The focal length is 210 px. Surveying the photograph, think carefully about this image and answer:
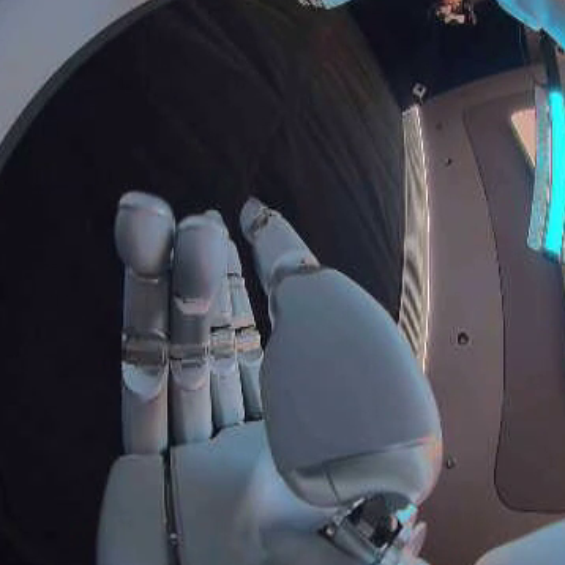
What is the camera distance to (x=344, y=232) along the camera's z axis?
41.93 inches

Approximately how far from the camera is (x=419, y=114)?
208.1 centimetres

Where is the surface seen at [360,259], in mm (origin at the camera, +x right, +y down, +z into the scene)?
(449, -107, 1180)

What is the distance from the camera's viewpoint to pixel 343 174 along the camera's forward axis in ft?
3.49

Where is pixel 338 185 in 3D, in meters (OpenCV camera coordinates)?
(0.286, -0.398, 1.031)

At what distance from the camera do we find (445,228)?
1.55 meters

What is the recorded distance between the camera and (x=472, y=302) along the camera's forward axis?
121.4 centimetres

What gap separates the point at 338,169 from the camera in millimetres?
1035

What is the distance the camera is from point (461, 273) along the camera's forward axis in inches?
52.93

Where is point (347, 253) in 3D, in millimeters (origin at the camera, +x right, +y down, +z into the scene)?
(342, -123, 1083)

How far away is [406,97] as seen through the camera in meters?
2.14

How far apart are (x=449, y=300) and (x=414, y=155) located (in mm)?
1456

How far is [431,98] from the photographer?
194.4 centimetres
